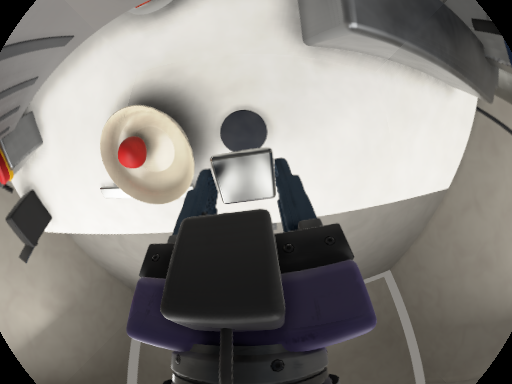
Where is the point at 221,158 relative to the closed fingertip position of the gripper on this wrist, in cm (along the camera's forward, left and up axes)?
(-1.4, 1.8, 1.4)

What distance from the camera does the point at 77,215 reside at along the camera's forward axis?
343 mm

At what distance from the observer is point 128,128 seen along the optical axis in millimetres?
215

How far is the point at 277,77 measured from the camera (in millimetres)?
203

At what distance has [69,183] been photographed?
10.72 inches

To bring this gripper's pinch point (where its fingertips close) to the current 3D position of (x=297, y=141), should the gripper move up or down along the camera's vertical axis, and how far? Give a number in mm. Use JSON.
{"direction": "up", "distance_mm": 66}

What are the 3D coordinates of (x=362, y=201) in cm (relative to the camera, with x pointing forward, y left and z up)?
(36.0, -25.0, -2.2)

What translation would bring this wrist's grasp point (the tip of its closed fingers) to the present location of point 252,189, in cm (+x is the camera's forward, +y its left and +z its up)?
(0.8, -0.7, -1.2)

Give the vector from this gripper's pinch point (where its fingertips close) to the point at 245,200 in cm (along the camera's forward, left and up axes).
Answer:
(1.6, 0.0, -2.3)

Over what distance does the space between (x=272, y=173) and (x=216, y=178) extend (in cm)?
5.0

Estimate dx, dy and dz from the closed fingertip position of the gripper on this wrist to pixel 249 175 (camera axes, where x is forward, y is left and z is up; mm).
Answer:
(-2, -5, 0)

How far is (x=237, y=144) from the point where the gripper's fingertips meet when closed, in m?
0.12

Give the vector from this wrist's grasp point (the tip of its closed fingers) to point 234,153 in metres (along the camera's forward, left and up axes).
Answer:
(-0.014, 0.008, 0.018)

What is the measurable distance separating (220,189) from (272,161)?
2.17 inches

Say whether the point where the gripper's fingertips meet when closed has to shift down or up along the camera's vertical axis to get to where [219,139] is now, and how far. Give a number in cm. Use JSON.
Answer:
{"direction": "up", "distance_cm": 6.6}

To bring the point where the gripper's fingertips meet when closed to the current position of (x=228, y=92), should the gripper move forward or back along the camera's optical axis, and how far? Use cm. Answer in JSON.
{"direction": "forward", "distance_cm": 5.6}

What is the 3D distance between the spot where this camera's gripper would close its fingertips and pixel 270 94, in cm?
13.9

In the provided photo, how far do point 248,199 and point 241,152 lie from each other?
50 millimetres

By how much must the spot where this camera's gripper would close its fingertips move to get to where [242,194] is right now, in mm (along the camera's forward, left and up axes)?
(11, 3, -17)

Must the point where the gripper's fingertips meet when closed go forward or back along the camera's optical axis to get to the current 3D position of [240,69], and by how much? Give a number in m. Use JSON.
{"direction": "forward", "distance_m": 0.037}
